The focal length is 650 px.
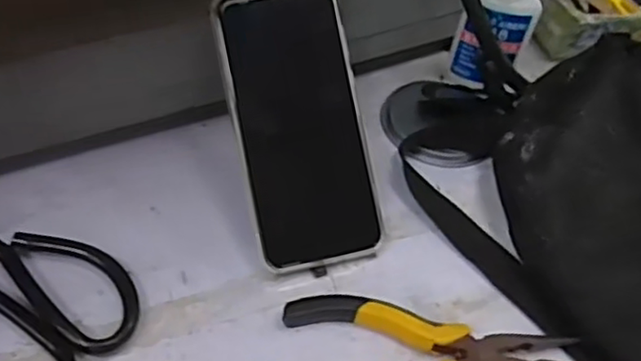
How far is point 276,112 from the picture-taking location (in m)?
0.380

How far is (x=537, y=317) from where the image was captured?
1.244ft

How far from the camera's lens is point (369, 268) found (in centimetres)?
38.8

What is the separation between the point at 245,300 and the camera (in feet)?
1.193

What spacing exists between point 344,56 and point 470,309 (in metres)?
0.165

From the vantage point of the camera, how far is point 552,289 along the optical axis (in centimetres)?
37.8

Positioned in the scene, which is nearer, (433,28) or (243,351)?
(243,351)

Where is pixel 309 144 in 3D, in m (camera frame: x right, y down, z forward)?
(-0.007, -0.021, 0.383)

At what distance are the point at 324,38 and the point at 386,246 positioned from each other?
0.426ft

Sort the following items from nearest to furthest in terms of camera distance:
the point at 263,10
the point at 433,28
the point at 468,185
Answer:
the point at 263,10, the point at 468,185, the point at 433,28

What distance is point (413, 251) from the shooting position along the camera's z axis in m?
0.399

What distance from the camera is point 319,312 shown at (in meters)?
0.353

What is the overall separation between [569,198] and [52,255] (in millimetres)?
296

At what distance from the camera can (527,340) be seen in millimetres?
356

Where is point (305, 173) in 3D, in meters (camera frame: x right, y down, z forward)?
(-0.010, -0.004, 0.380)

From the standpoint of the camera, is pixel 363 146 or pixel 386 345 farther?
pixel 363 146

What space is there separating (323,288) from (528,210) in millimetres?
128

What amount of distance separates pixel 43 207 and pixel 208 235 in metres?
0.106

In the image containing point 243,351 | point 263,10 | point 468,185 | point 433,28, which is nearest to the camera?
point 243,351

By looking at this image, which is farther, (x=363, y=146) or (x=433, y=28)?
(x=433, y=28)

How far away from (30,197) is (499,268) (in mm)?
291

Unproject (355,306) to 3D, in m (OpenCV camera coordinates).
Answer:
(0.019, 0.069, 0.356)

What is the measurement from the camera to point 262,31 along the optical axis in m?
0.380
